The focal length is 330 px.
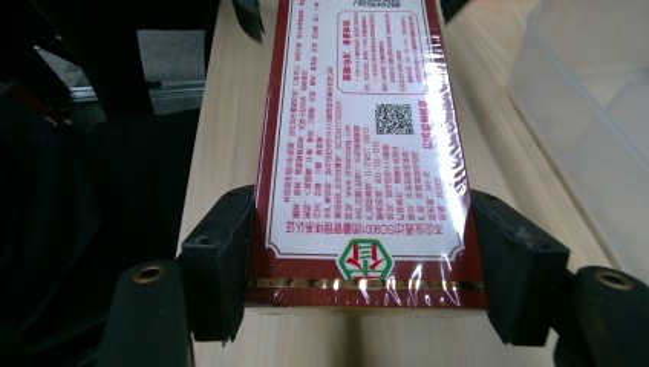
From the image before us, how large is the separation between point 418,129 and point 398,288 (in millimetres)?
42

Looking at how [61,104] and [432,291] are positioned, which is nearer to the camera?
[432,291]

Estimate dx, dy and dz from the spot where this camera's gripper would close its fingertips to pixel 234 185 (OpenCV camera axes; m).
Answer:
(-0.061, -0.005, 0.083)

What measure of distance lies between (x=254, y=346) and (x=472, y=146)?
16.7cm

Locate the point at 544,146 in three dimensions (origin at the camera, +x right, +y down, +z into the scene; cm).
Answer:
(13.1, -2.2, 19.6)

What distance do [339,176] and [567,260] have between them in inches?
1.99

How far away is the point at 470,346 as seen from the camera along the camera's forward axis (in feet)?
0.47

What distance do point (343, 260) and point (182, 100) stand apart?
1336 mm

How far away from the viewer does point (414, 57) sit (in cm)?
9.9

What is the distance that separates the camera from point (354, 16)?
107 mm

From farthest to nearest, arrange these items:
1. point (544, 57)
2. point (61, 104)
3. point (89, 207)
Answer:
point (61, 104) → point (89, 207) → point (544, 57)

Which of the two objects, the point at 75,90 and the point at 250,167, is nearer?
the point at 250,167

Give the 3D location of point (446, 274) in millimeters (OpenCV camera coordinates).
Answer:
(28, 21, 76)

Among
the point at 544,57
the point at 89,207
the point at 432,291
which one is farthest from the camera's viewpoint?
the point at 89,207

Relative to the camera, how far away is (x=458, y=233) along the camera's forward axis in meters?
0.08

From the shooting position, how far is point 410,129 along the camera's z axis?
9.0 cm

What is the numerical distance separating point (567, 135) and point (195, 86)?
1312 millimetres

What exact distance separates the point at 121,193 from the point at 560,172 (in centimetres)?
31.4

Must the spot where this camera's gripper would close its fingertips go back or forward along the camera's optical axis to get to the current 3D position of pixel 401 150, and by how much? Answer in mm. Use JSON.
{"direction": "back", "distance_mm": 24}

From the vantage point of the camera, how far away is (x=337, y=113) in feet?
0.30

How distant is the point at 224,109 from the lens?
0.23 metres

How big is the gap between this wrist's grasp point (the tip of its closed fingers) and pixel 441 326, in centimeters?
8.1

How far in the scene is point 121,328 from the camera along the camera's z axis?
4.9cm

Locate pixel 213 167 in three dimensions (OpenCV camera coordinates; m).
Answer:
(-0.068, -0.010, 0.204)

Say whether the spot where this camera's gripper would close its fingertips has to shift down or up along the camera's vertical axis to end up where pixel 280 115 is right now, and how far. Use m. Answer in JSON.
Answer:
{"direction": "up", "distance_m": 0.025}

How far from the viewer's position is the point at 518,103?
216 millimetres
